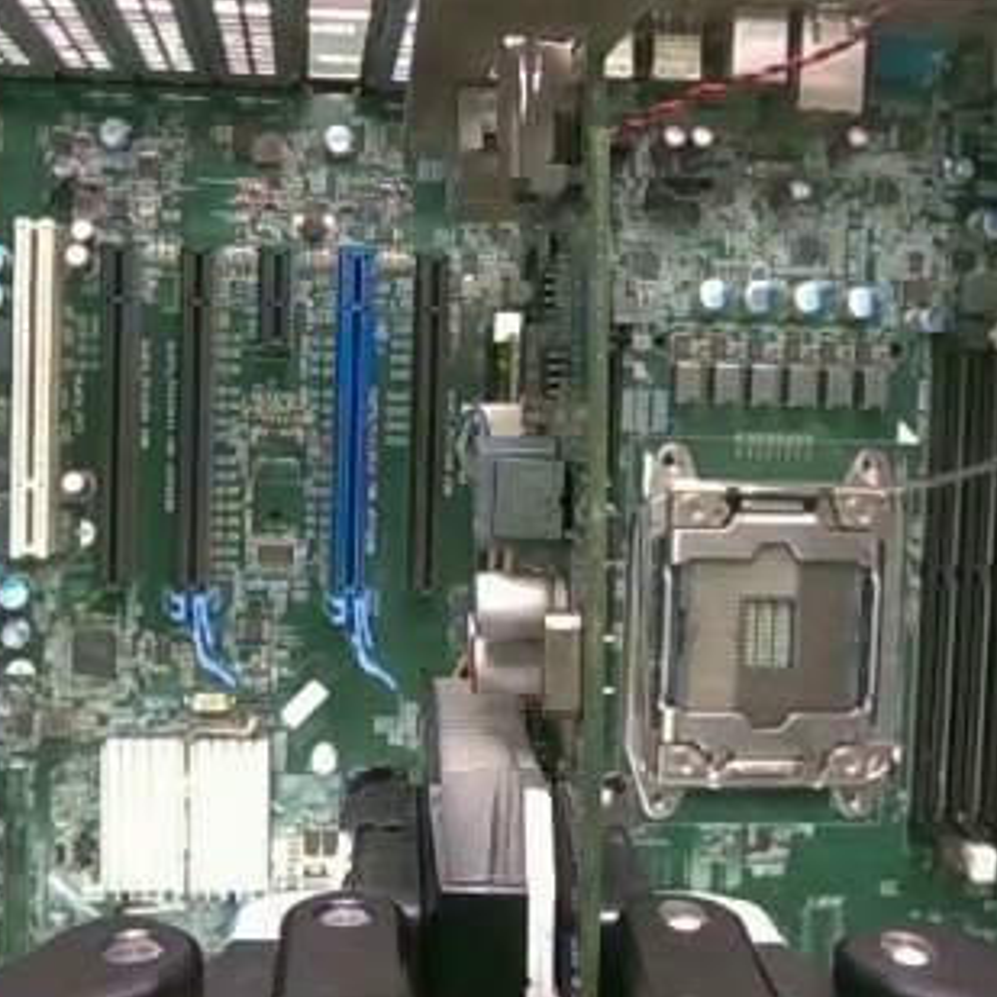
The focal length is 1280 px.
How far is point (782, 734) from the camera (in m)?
0.349
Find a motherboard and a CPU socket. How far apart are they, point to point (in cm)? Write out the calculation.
Motherboard: pixel (262, 433), depth ≈ 33.8 cm
CPU socket: pixel (763, 595), depth ≈ 34.8 cm
Gap across the image ≈ 14.3 cm
Depth gap = 34.8 - 33.8 = 1.0 cm
Distance = √(gap across the image² + depth gap²) = √(14.3² + 1.0²) = 14.3 cm
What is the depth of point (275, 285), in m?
0.333
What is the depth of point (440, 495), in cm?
33.9
